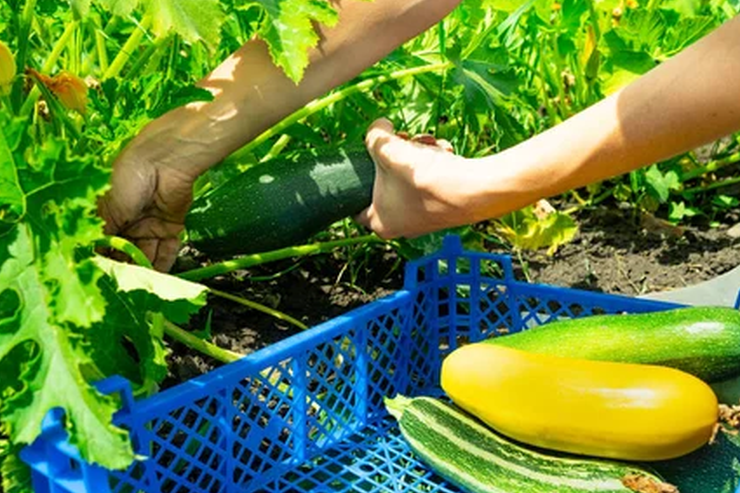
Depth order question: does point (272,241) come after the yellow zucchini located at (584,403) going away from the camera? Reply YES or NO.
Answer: YES
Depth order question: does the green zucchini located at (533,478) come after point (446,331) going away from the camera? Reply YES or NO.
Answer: NO
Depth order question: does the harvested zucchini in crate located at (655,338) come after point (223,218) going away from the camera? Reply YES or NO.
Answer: NO
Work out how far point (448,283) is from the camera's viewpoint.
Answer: 133.4 cm
